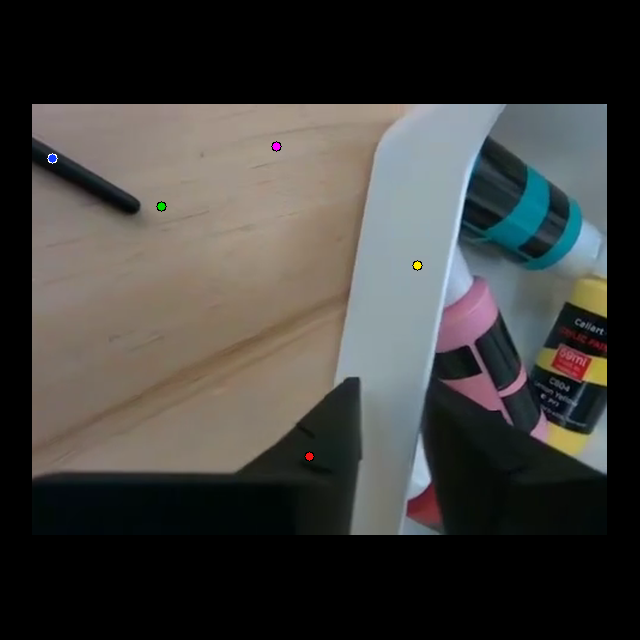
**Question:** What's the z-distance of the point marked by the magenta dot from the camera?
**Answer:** About 129 mm

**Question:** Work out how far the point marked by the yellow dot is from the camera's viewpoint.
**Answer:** About 106 mm

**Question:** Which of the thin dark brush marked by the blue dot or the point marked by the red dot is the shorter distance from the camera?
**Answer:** The point marked by the red dot

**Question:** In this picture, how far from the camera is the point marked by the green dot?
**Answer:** About 118 mm

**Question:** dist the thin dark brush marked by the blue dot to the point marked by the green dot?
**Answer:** About 26 mm

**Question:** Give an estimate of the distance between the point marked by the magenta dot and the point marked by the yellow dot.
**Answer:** About 63 mm

